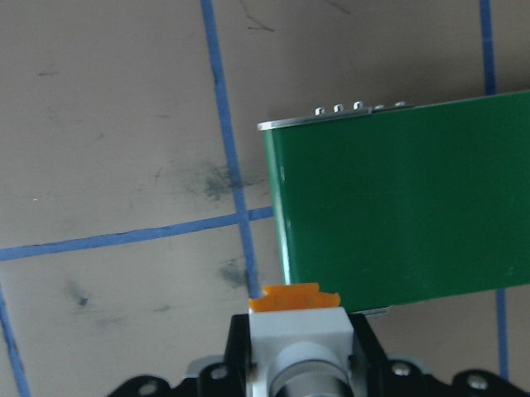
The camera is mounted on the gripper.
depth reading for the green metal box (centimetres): 29.2
